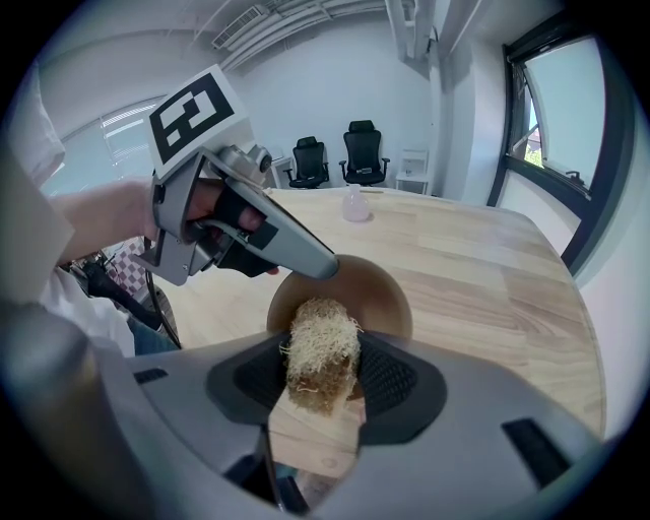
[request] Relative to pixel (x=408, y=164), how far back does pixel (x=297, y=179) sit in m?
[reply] 0.53 m
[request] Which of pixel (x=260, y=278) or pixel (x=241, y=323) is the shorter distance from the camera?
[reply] pixel (x=241, y=323)
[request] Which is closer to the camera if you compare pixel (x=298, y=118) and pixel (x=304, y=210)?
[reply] pixel (x=304, y=210)
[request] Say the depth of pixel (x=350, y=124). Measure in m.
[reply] 1.73 m
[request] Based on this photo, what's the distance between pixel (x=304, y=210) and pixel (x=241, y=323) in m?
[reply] 0.41 m
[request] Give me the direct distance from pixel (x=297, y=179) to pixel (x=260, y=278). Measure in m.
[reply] 2.41 m
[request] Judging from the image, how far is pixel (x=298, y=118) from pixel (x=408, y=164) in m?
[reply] 1.87 m
